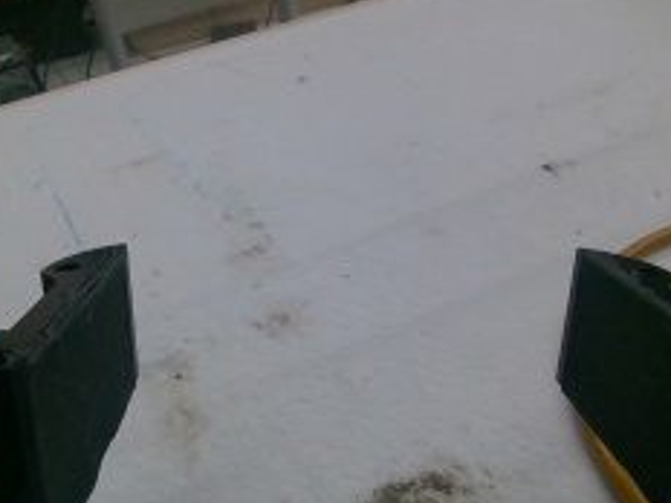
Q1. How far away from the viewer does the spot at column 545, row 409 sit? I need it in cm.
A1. It's about 16.4 cm away.

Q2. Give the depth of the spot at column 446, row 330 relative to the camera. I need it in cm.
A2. That's 19.1 cm.

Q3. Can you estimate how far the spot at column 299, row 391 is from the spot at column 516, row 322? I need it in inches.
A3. That's roughly 2.7 in.

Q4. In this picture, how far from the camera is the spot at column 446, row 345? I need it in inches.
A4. I'd say 7.3 in.

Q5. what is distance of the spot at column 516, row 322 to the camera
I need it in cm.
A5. Estimated at 19.2 cm.

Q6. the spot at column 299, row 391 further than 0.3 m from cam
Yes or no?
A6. no

